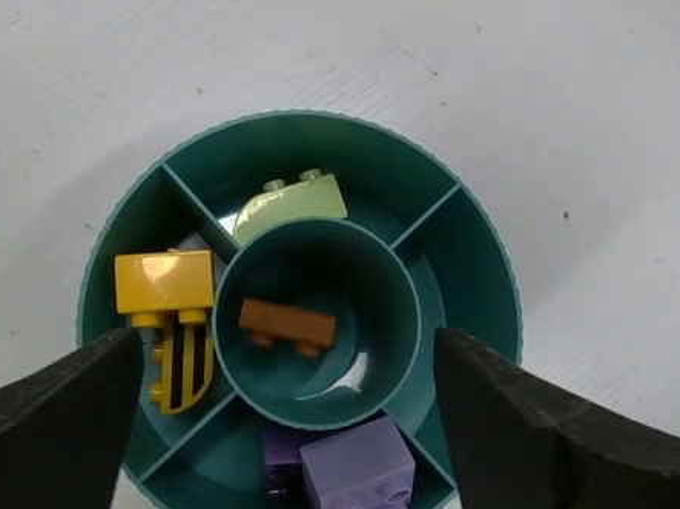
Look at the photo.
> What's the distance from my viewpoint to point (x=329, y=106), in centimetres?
I'd say 31.3 centimetres.
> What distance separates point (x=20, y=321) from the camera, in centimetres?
26.9 centimetres from the camera.
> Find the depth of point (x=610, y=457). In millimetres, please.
69 millimetres.
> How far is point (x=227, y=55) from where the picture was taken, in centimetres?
Looks like 30.8 centimetres.
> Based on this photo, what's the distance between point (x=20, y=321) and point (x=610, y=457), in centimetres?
It's about 26.8 centimetres.
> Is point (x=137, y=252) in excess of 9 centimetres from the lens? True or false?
true
